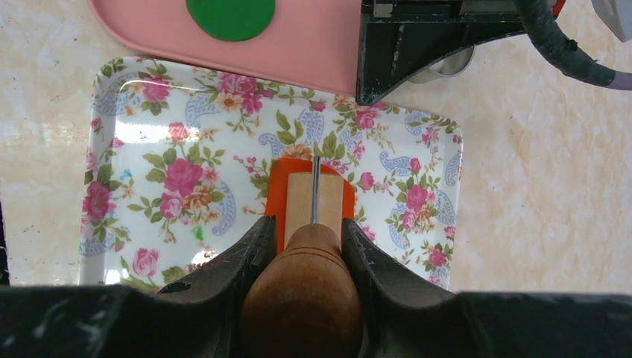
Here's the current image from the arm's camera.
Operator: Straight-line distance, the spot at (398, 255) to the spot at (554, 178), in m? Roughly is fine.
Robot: About 0.24 metres, straight-line.
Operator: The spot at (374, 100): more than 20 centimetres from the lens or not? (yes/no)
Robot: yes
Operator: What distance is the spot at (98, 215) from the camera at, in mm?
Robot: 200 millimetres from the camera.
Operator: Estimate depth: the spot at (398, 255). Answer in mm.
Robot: Somewhere near 299 millimetres.
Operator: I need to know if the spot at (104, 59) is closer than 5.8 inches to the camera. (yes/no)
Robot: no
